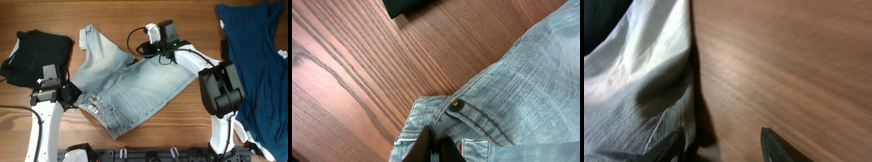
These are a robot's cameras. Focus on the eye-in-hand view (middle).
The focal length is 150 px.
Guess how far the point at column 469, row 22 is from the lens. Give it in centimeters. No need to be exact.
Approximately 18 centimeters.
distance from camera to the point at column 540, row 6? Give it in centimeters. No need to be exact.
Its depth is about 18 centimeters.
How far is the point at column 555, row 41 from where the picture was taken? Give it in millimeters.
I'd say 189 millimeters.
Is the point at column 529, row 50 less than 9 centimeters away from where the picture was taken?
nope
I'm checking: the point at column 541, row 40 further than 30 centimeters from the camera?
nope
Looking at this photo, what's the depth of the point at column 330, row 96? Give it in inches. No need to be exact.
Around 8 inches.
